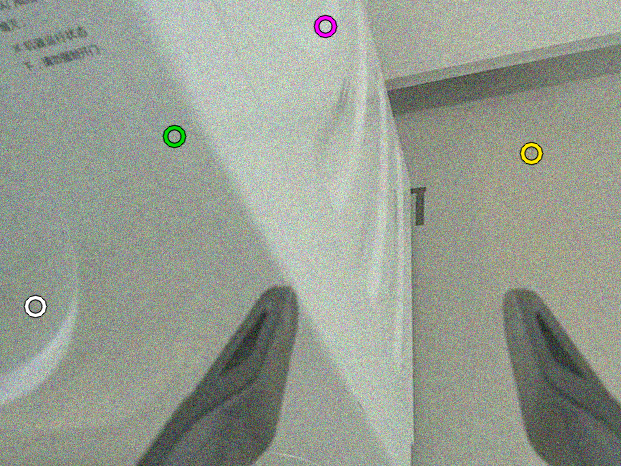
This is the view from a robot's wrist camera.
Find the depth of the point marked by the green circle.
0.194 meters
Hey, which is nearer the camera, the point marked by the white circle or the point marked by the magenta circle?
The point marked by the white circle
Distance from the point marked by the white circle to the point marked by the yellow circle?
0.605 meters
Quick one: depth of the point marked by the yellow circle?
0.687 meters
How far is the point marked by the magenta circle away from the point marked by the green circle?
0.208 meters
